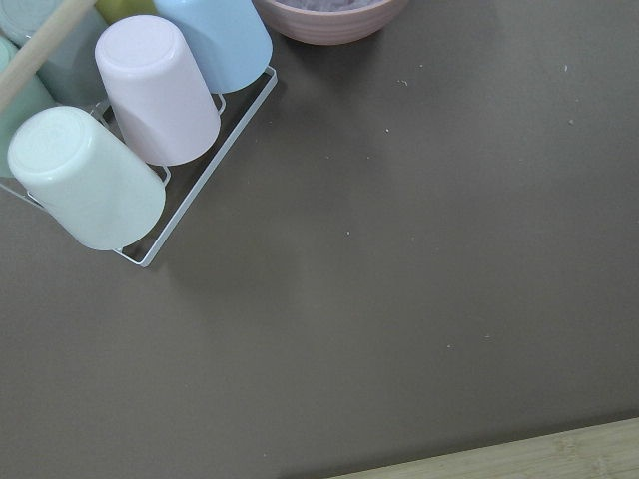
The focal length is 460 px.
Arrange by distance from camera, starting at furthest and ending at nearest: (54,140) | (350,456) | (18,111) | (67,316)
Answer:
(67,316) → (350,456) → (18,111) → (54,140)

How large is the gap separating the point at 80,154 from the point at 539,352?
0.389 m

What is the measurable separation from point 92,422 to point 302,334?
19.1cm

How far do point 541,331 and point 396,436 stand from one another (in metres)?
0.157

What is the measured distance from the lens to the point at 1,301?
0.416 m

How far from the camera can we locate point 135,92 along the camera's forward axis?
298 millimetres

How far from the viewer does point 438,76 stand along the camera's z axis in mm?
469

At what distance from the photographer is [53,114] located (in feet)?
0.931

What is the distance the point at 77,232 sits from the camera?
319mm

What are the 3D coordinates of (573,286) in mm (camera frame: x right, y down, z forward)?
(229, 40, 420)

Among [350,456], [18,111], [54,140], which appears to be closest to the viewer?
[54,140]

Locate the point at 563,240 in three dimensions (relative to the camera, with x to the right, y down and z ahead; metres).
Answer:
(0.226, -0.001, 0.430)

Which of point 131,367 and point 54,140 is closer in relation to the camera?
point 54,140

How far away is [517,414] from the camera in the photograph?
39.4cm

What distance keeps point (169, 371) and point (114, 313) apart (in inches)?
2.85

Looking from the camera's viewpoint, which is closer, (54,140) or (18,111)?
(54,140)

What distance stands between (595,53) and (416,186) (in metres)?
0.240

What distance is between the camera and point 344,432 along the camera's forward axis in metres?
0.390

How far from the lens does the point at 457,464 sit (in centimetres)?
37.0

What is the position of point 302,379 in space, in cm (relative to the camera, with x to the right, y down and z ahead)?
(-1.5, 11.9, 40.0)

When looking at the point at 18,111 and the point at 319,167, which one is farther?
the point at 319,167

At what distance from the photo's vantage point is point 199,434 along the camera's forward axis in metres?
0.390

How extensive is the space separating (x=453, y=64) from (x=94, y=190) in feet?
1.193
